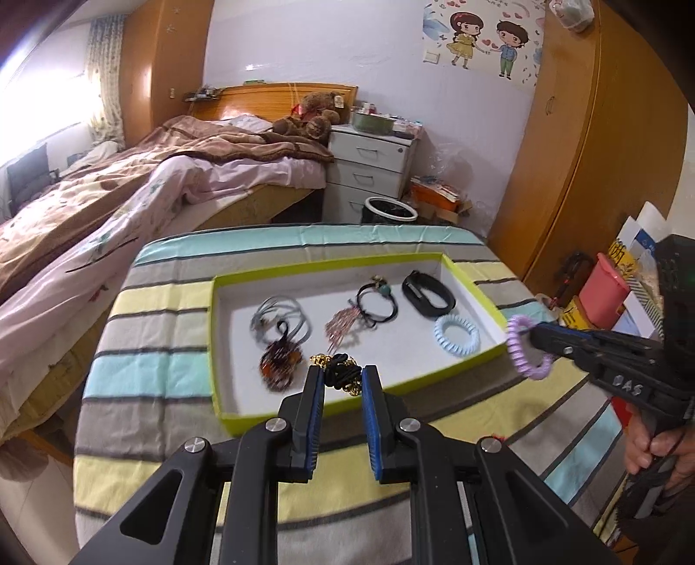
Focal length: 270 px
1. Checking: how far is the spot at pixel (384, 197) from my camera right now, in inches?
~47.8 in
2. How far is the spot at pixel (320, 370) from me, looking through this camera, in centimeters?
~11.5 cm
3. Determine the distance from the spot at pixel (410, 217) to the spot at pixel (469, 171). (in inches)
~25.3 in
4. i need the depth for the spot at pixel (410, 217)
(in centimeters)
~117.7 cm
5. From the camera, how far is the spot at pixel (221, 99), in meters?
~1.469 m
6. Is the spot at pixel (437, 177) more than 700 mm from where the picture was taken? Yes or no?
yes
